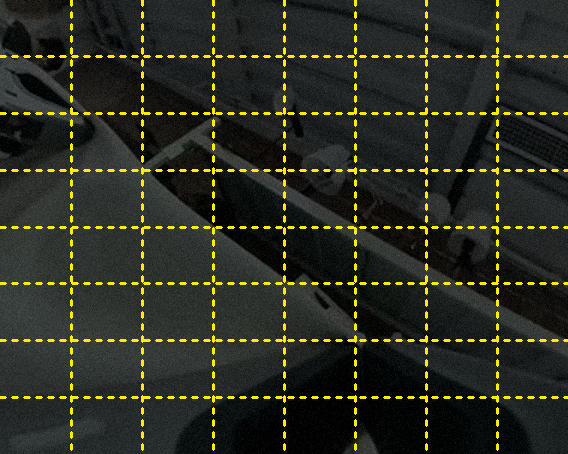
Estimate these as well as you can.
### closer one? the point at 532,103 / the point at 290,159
the point at 532,103

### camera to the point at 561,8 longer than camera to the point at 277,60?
no

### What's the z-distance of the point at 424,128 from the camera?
1.54 meters

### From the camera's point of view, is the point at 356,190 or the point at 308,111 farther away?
the point at 308,111

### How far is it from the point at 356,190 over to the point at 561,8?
1.49 meters

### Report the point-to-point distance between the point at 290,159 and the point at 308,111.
0.46 meters

